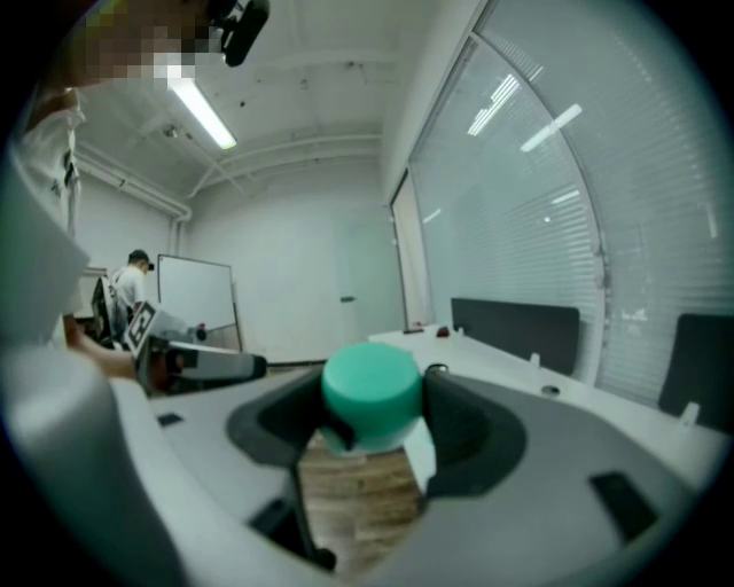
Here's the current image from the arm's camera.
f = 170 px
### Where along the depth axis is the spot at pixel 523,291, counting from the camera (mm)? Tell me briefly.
The camera is separated from the spot at pixel 523,291 by 593 millimeters.

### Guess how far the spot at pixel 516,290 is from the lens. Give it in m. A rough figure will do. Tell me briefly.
Along the camera's viewing axis, the spot at pixel 516,290 is 0.63 meters out.

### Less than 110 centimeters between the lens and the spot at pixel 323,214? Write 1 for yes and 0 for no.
0

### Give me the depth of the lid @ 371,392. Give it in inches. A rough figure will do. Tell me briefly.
Looking through the camera, the lid @ 371,392 is about 3 inches away.

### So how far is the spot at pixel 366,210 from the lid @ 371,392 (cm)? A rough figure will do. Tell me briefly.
The straight-line distance between the spot at pixel 366,210 and the lid @ 371,392 is 269 centimeters.

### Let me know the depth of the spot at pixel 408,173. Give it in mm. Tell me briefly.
Along the camera's viewing axis, the spot at pixel 408,173 is 1566 millimeters out.

